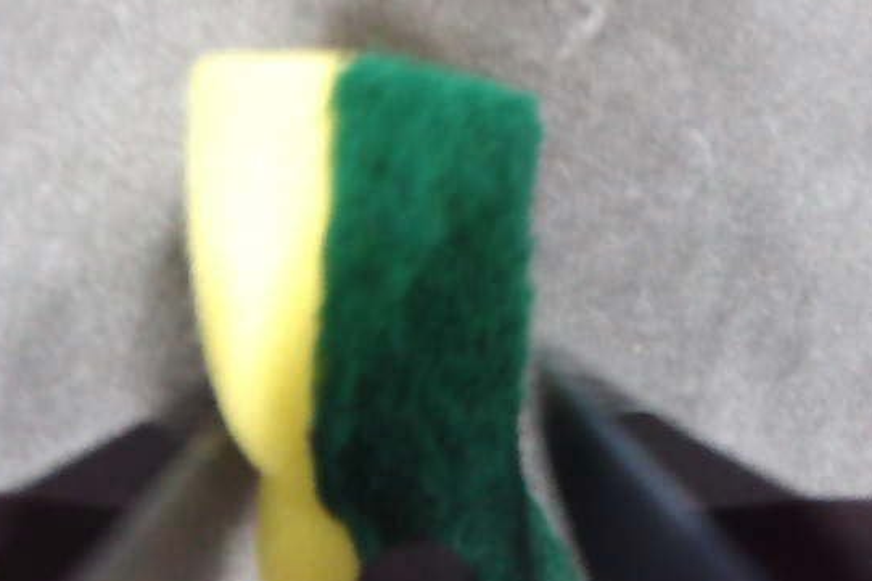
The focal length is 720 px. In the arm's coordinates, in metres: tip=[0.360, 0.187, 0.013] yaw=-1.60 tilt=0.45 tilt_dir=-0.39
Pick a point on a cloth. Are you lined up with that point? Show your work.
Cloth: at (359, 314)
Spot straight below the gripper: (404, 356)
Gap right in the image ~ -0.012 m
Gap up in the image ~ 0.012 m
Image right, in the arm's axes = (cos(yaw), sin(yaw)) = (cos(-1.60), sin(-1.60)) = (-0.029, -1.000)
Image up, in the arm's axes = (-sin(yaw), cos(yaw)) = (1.000, -0.029)
Move = gap right * image right + gap up * image up = -0.012 * (-0.029, -1.000) + 0.012 * (1.000, -0.029) = (0.012, 0.012) m
Goal = tip + move = (0.360, 0.187) + (0.012, 0.012) = (0.372, 0.199) m
Distance to move = sqrt(0.012**2 + 0.012**2) = 0.017 m
Lined up (within 0.02 m)? 0.017 < 0.02, so yes
